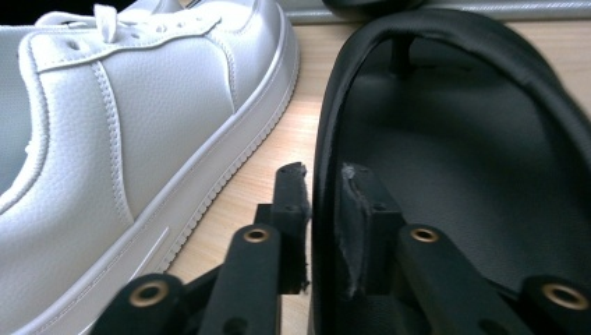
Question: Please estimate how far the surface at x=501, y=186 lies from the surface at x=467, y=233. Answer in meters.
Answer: Roughly 0.030 m

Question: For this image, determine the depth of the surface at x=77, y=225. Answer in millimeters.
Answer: Roughly 117 mm

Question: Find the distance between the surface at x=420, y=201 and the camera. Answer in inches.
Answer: Roughly 5.4 in

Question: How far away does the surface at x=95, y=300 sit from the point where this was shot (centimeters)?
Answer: Roughly 13.0 cm

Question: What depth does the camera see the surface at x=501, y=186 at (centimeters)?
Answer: Roughly 12.9 cm

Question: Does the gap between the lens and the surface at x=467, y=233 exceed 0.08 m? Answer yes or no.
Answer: Yes

